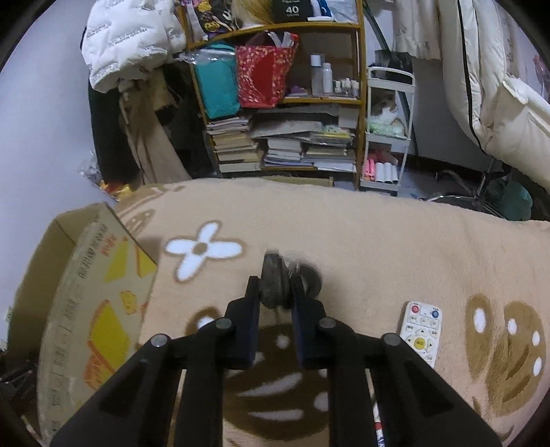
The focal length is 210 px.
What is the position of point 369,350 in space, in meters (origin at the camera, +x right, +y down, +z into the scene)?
(0.034, 0.044, 0.062)

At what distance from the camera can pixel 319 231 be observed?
251 mm

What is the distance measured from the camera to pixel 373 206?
27.3cm

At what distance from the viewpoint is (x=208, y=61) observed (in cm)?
58.1

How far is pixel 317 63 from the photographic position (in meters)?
0.634

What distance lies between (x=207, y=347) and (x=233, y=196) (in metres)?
0.281

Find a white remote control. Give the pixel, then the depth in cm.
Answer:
[421, 333], 14.2 cm

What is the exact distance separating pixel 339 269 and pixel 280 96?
0.708m

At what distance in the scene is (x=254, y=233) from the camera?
0.848ft

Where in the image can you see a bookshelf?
(285, 113)

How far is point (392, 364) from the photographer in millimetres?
50

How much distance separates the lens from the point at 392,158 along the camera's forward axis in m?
0.901

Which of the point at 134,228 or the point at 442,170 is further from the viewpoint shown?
the point at 442,170

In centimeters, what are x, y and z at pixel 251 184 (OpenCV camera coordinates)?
(-3.9, -7.2, 34.6)

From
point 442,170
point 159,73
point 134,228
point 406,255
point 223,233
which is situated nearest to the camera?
point 406,255

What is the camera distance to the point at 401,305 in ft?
0.563

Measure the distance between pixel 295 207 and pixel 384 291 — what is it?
0.158 metres

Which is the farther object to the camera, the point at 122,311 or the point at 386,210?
the point at 386,210

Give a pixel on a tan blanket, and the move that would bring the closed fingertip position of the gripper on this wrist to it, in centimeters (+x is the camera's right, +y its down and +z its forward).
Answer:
(378, 241), offset (12.1, -2.1, 10.1)

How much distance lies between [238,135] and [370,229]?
779 millimetres
